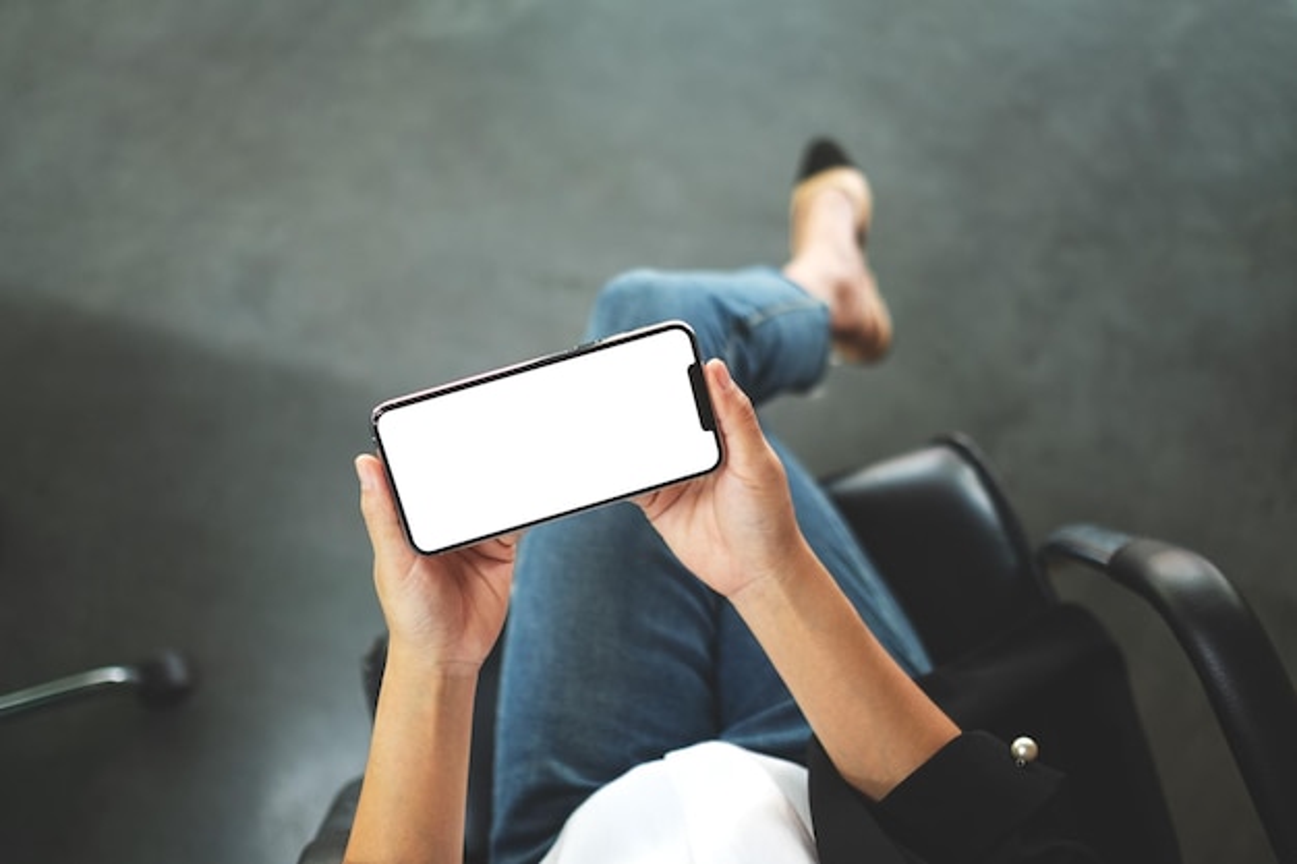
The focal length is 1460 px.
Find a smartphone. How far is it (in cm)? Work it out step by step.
Pixel: (550, 438)
Edges: (392, 483), (703, 392)
Size in pixels = √((703 − 392)² + (483 − 392)²) = 324 px
Real size ≈ 14.0 cm
Distance from the camera = focal length × real size ÷ size in pixels = 1460 × 14.0 ÷ 324 = 63.1 cm
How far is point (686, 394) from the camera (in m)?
0.63
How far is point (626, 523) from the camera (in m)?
0.76
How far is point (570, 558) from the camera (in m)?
0.76
